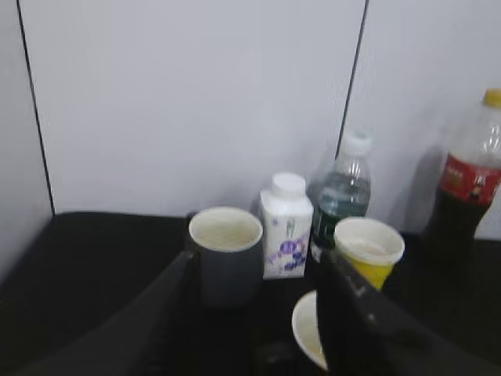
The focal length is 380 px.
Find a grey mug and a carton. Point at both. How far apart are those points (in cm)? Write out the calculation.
Grey mug: at (225, 254), depth ≈ 37.8 cm
Carton: at (286, 225), depth ≈ 43.8 cm
Gap in the image plane ≈ 7.0 cm
Depth gap = 43.8 − 37.8 = 6.0 cm
Straight-line distance = √(gap in the image plane² + depth gap²) = √(7.0² + 6.0²) = 9.2 cm
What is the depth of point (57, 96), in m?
0.506
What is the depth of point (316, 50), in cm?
47.5
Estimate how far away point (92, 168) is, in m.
0.550
